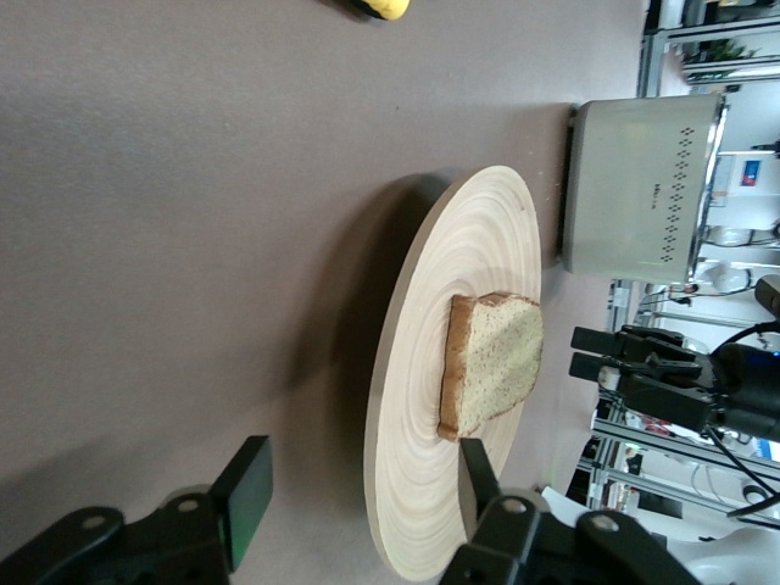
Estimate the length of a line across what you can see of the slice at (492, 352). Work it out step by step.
Physical size ≈ 10.8 cm
Endpoints: (487, 419), (498, 294)
Apparent size = √((498 − 487)² + (419 − 294)²) = 125 px
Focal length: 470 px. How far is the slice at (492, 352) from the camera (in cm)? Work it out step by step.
Distance from the camera = focal length × physical size ÷ apparent size = 470 × 10.8 ÷ 125 = 40.6 cm
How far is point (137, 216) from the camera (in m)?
0.16
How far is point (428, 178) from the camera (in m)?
0.34
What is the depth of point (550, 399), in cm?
82.5
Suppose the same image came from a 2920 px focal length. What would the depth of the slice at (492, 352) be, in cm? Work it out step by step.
Distance from the camera = focal length × physical size ÷ apparent size = 2920 × 10.8 ÷ 125 = 252.3 cm
